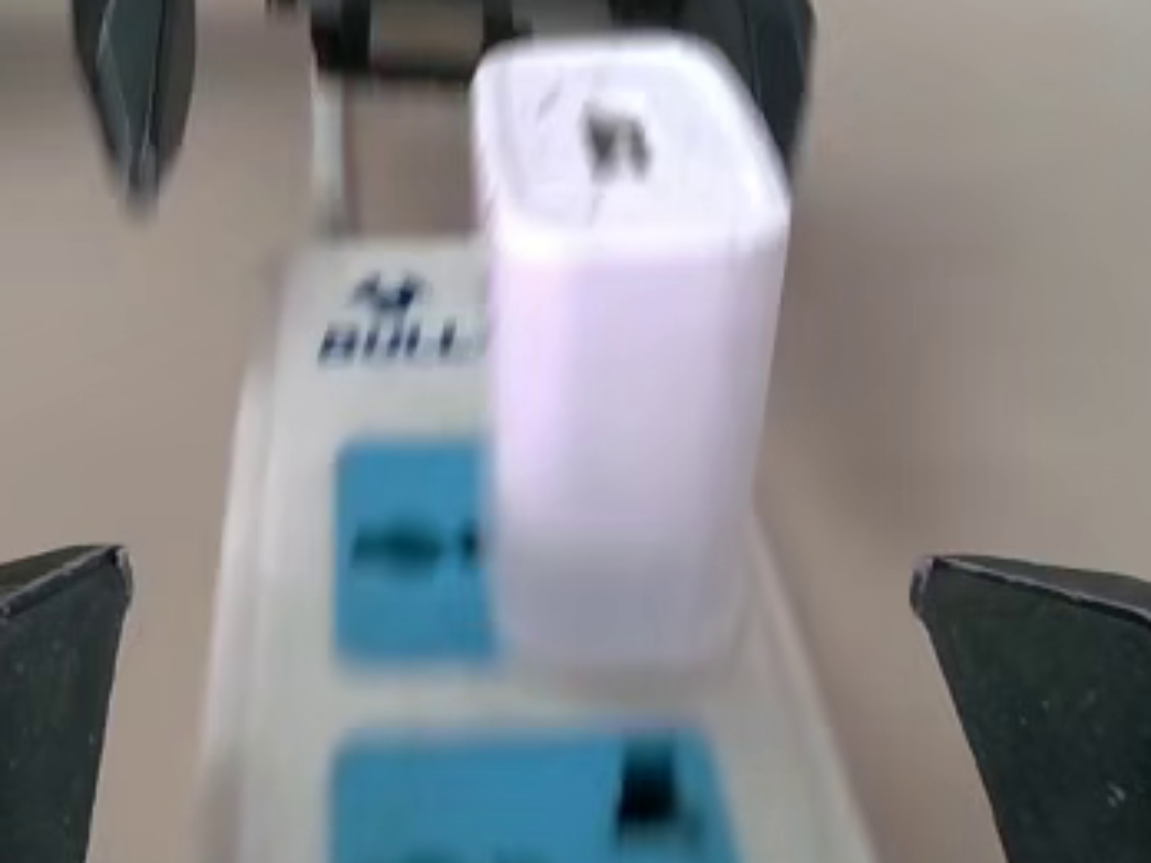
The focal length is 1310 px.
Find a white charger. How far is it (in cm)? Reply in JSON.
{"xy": [636, 206], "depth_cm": 10.5}
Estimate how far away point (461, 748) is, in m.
0.12
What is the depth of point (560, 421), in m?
0.11
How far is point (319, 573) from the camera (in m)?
0.14
